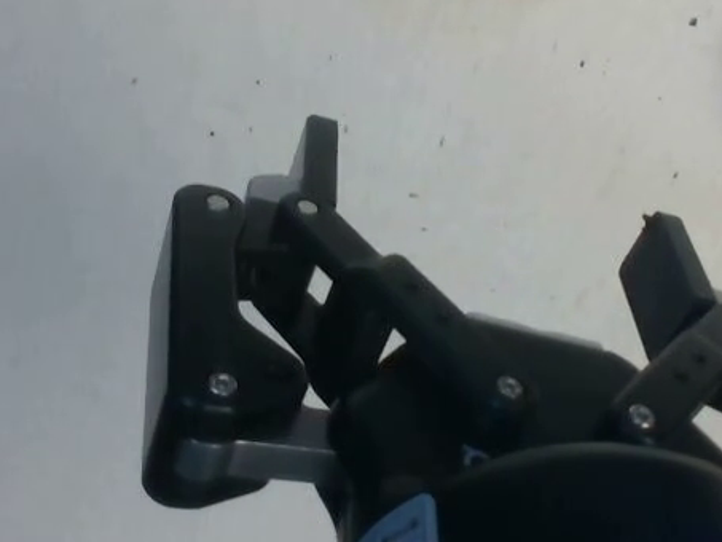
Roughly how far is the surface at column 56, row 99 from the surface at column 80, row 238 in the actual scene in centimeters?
approx 7.8 cm
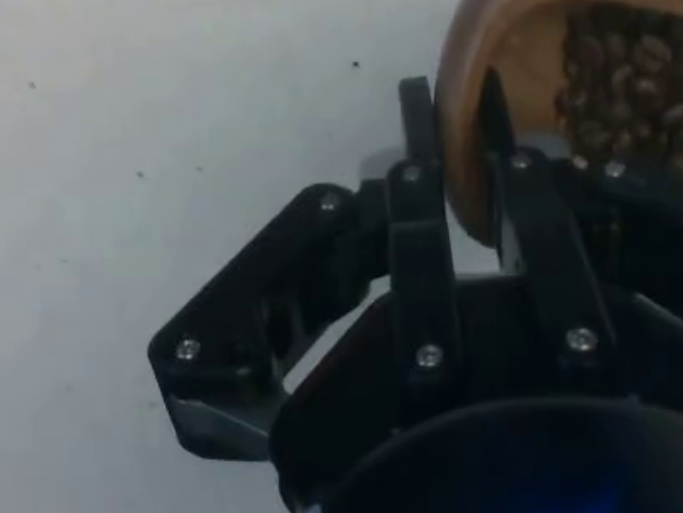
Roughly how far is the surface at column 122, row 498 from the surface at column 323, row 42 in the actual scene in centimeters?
approx 28.1 cm
